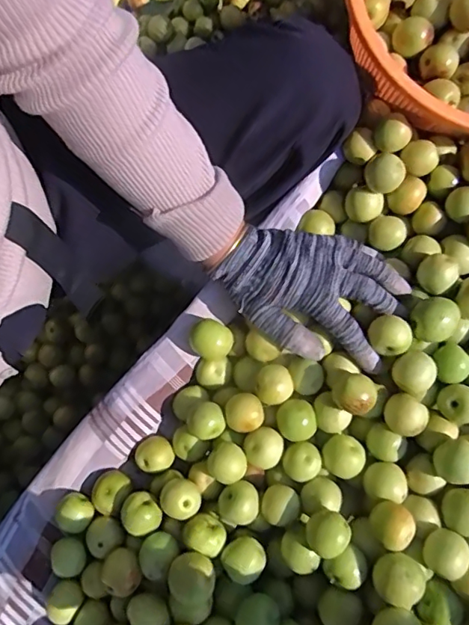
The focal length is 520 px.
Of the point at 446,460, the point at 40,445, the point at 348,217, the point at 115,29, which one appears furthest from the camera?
the point at 40,445

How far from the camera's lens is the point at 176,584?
0.382m

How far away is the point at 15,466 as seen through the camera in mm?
661

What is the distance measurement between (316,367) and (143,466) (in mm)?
166

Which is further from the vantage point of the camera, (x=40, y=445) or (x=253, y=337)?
(x=40, y=445)

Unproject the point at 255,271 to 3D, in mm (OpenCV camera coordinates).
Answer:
(17, -34, 427)

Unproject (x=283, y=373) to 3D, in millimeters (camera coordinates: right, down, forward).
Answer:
(40, 49, 424)

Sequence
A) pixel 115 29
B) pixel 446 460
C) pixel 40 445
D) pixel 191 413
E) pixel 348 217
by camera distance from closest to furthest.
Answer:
pixel 115 29 → pixel 446 460 → pixel 191 413 → pixel 348 217 → pixel 40 445

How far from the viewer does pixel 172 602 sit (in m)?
0.385

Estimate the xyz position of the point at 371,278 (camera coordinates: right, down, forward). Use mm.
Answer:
(110, -28, 420)

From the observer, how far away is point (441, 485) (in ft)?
1.346

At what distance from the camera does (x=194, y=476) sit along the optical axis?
43.0 cm

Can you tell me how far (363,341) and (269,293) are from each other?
83 mm

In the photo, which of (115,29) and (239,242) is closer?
(115,29)

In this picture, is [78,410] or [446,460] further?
[78,410]

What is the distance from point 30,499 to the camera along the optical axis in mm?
456

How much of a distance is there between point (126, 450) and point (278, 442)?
0.424ft

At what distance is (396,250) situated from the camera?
46.8 centimetres

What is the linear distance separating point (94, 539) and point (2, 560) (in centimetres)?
9.3

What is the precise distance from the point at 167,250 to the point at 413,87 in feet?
1.106

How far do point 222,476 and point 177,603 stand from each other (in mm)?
93

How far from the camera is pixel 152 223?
0.419 m

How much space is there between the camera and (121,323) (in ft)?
2.316
